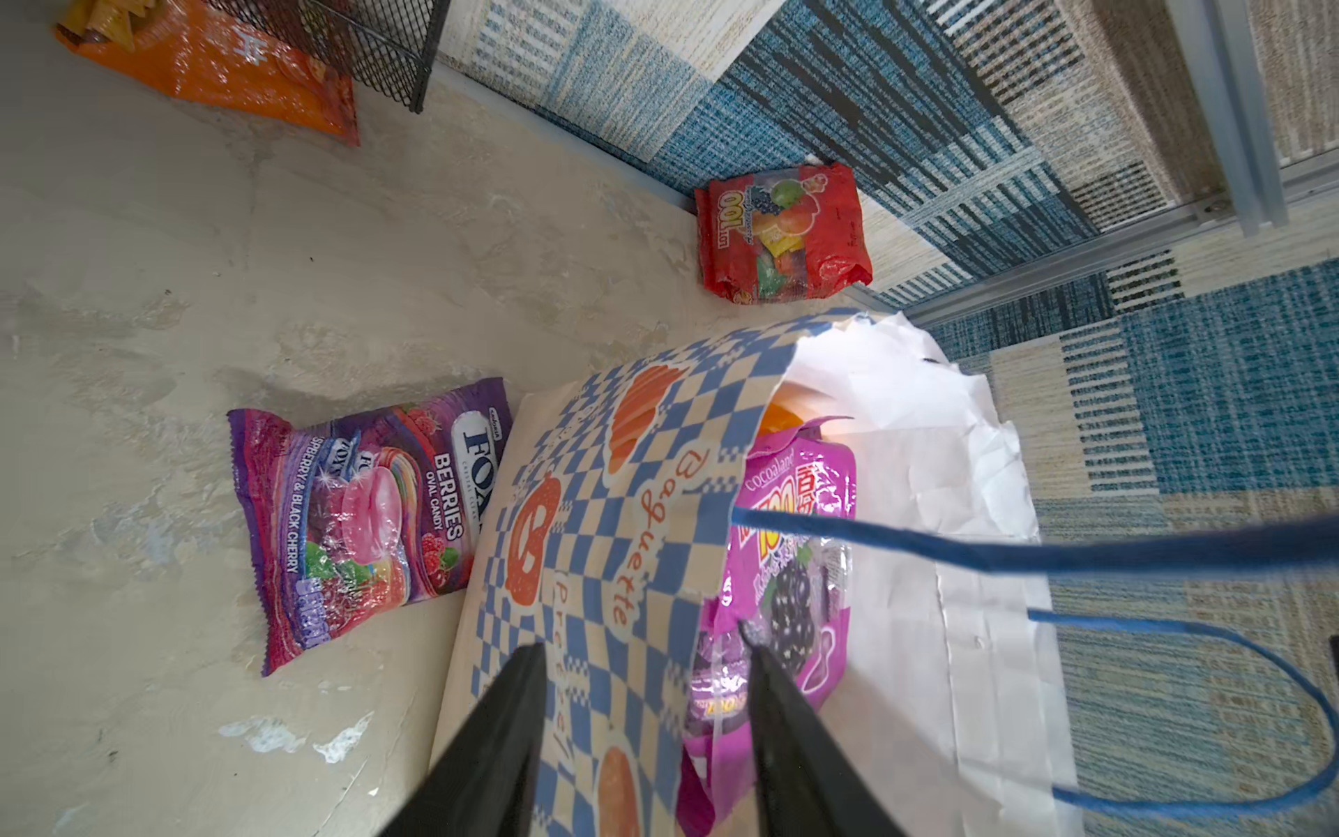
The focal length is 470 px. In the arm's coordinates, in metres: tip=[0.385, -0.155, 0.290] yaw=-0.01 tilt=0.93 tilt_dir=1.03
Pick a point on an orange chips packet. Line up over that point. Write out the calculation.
Orange chips packet: at (178, 44)
Spot straight below the gripper: (409, 598)
Error right in the picture ≈ -0.168 m
Error up in the picture ≈ 0.296 m
Picture right, in the arm's axes = (cos(yaw), sin(yaw)) = (cos(-0.01), sin(-0.01)) = (1.000, -0.010)
Picture up, in the arm's axes = (-sin(yaw), cos(yaw)) = (0.010, 1.000)
Move = error right × picture right + error up × picture up = -0.168 × (1.000, -0.010) + 0.296 × (0.010, 1.000) = (-0.165, 0.298) m
Target = tip + move = (0.385, -0.155) + (-0.165, 0.298) = (0.220, 0.143) m
Distance to move = √((-0.165)² + 0.298²) = 0.341 m
Lined up before moving (within 0.02 m)? 0.341 ≥ 0.02, so no
